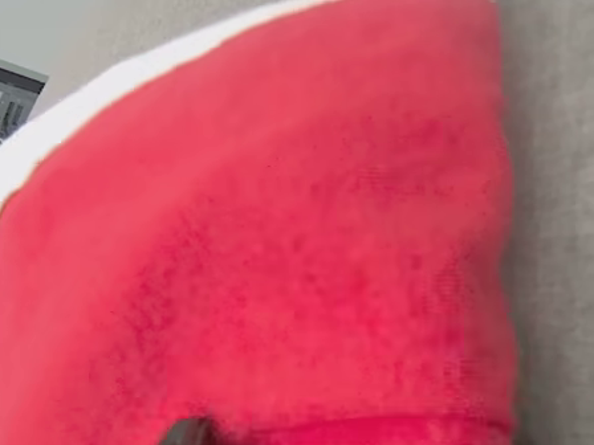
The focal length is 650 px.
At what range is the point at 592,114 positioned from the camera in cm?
10.7

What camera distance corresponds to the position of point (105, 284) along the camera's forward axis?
12.7 centimetres

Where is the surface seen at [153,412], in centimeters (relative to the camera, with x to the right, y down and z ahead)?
(-2.6, 3.4, 11.5)

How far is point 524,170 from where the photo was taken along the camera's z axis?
11.6cm

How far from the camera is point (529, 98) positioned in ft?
0.39

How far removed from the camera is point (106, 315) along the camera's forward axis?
0.12 metres

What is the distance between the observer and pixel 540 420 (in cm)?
9.8

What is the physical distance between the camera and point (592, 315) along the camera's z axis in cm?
9.7

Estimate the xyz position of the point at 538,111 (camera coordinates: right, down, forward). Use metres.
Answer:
(0.043, -0.019, 0.117)

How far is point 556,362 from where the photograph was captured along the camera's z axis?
0.326 ft

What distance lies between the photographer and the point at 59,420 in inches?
5.06
